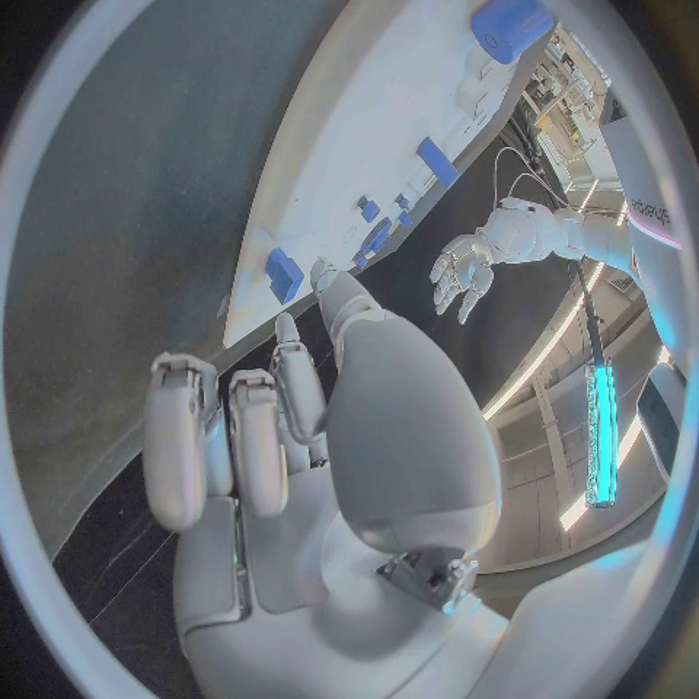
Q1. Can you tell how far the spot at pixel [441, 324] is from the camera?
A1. About 106.3 cm.

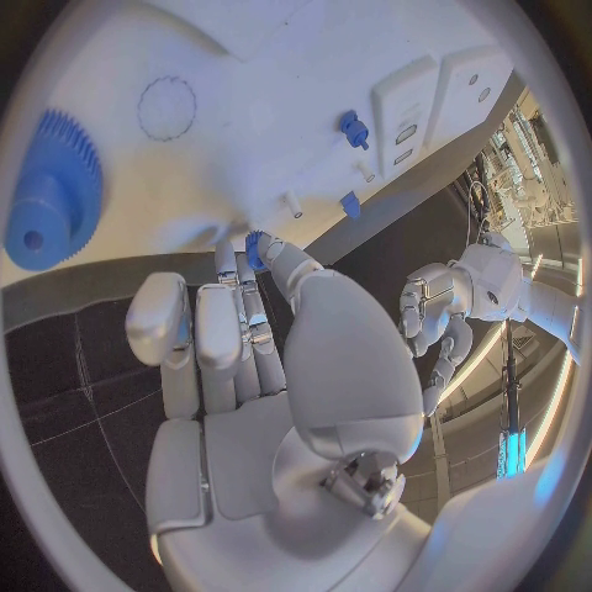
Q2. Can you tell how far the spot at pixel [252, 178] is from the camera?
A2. About 9.6 cm.

